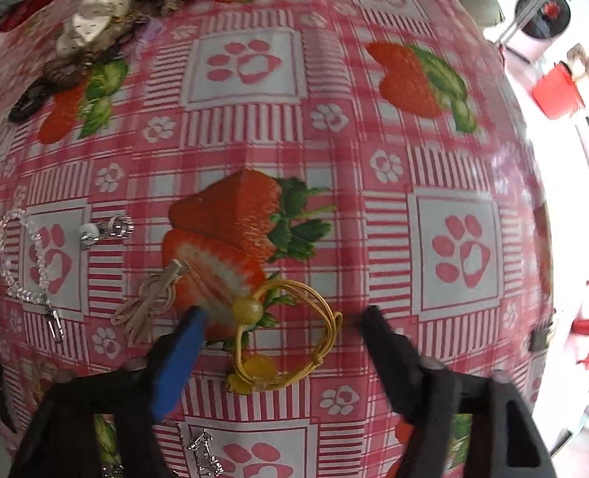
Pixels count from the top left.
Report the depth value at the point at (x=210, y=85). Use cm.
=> approx. 13.3 cm
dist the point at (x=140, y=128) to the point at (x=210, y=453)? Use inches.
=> approx. 7.5 in
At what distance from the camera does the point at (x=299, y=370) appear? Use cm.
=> approx. 11.1 cm
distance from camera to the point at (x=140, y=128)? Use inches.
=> approx. 5.0 in
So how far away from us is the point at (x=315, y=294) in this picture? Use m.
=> approx. 0.120 m
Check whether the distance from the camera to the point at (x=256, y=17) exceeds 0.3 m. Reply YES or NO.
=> NO
